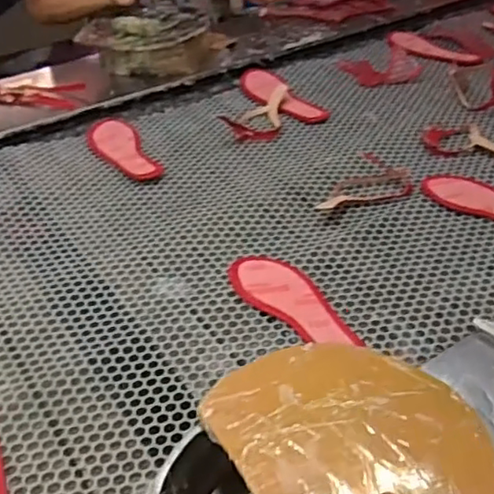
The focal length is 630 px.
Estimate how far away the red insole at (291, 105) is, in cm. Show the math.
Endpoints: (241, 76), (327, 119)
Actual span ≈ 18.2 cm
Span in pixels = sqrt((327 - 241)^2 + (119 - 76)^2) = 96 px
Distance = focal length * actual span / span in pixels = 630 * 18.2 / 96 = 119.4 cm
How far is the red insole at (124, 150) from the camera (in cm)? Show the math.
Endpoints: (93, 126), (162, 175)
Actual span ≈ 14.4 cm
Span in pixels = sqrt((162 - 93)^2 + (175 - 126)^2) = 85 px
Distance = focal length * actual span / span in pixels = 630 * 14.4 / 85 = 106.7 cm
